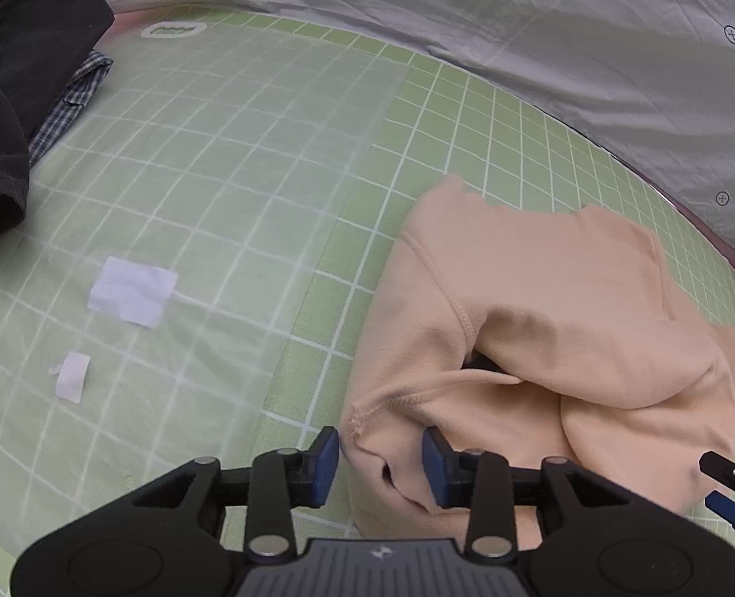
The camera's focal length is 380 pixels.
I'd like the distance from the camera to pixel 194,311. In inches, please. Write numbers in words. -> Eight inches
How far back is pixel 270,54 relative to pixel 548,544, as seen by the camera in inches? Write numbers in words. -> Twelve inches
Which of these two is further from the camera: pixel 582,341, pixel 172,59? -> Pixel 172,59
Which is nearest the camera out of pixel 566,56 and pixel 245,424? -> Pixel 245,424
